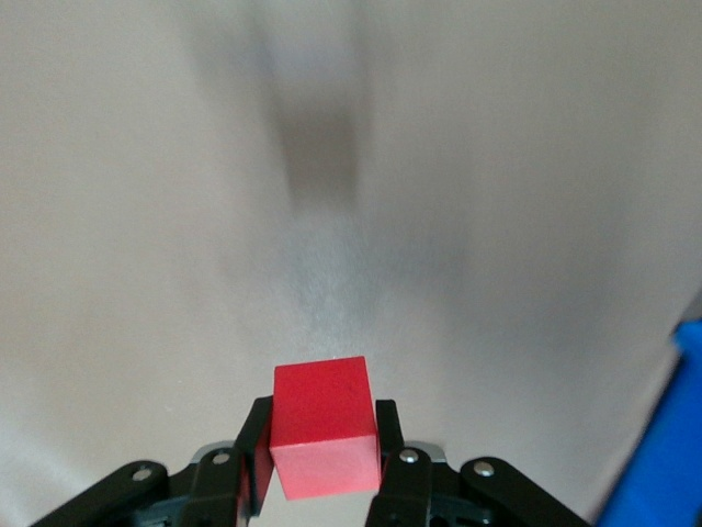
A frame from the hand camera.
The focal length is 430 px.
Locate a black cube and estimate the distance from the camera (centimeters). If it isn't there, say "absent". absent
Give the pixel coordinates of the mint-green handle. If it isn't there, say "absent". absent
is the point at (85, 438) more distant from the lens than the point at (199, 480) yes
Distance of the point at (268, 114) relative to the red cube located at (323, 425)? Roughly is fine. If it isn't there, say "absent". 14 centimetres
